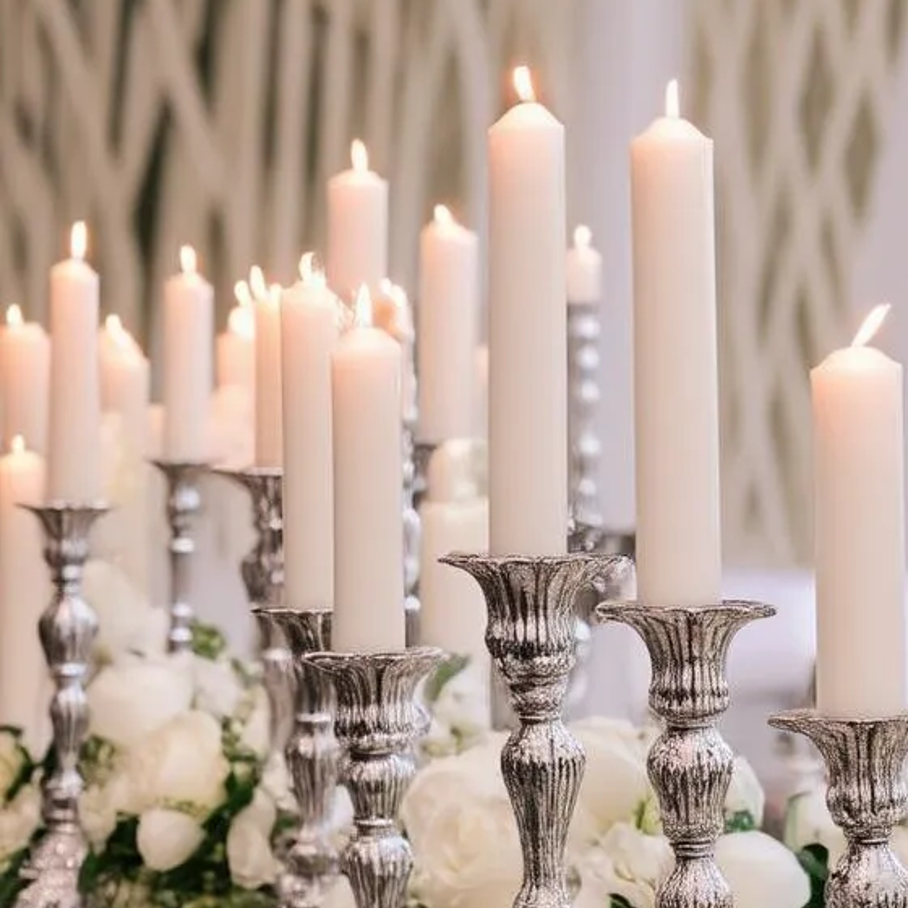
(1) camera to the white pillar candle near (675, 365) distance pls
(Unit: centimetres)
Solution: 144.5
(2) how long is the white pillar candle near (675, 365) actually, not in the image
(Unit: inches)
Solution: 7.5
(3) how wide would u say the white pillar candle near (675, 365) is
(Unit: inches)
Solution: 1.2
